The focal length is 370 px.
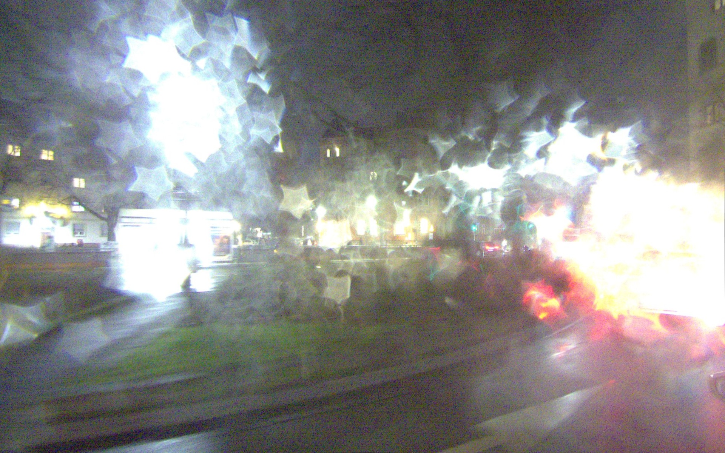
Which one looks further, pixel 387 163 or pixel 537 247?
pixel 387 163

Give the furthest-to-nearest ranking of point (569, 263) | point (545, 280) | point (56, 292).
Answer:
point (569, 263), point (545, 280), point (56, 292)

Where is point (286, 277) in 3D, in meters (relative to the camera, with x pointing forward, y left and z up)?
(6.65, 1.41, -0.83)

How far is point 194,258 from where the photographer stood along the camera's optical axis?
1187cm

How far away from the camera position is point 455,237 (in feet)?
35.0

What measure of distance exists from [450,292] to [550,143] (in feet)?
23.0

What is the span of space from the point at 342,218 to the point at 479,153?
41503 mm

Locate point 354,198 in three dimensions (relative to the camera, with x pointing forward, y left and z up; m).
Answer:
(57.89, 1.67, 4.64)

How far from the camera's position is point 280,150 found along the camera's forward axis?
6.60 meters

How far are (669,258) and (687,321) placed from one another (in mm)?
953

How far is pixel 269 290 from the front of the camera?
7515 millimetres

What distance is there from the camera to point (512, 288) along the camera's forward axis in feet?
25.1

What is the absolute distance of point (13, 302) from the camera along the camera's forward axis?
553 centimetres

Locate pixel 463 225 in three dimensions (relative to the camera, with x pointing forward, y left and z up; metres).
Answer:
(10.57, -2.81, 0.11)

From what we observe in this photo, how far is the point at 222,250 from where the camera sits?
66.7 ft

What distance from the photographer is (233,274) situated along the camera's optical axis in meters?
8.05

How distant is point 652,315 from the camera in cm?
594

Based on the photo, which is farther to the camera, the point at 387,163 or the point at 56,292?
the point at 387,163

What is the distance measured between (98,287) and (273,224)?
4.06 m

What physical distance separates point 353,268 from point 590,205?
88.5ft

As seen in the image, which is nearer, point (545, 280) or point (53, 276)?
point (53, 276)

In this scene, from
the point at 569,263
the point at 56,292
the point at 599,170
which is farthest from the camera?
the point at 599,170

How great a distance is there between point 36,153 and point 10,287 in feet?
176
